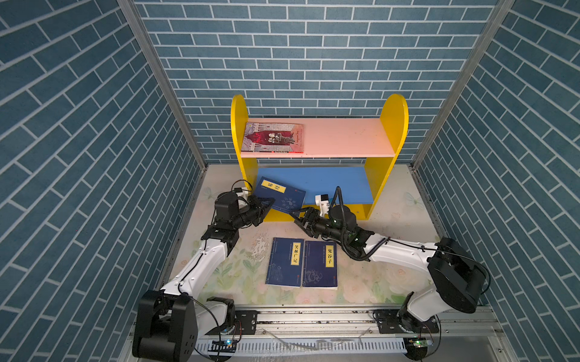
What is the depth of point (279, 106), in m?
1.021
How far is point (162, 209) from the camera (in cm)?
91.5
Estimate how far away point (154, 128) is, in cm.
86.8
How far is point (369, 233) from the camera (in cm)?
64.6
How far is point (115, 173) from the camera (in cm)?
68.4
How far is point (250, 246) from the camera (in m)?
0.938
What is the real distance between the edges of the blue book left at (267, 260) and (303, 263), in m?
0.143
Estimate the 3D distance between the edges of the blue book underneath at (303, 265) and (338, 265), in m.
0.134
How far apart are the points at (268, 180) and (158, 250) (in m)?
0.520
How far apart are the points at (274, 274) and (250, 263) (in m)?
0.116
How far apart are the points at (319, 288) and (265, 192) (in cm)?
42.9
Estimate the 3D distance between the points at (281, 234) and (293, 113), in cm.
56.1
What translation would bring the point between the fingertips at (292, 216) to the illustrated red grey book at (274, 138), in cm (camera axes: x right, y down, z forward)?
-5.8, -26.8, -4.5
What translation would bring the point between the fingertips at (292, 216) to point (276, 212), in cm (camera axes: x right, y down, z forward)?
-5.8, -1.2, 0.9
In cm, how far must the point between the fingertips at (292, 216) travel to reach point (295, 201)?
7.3
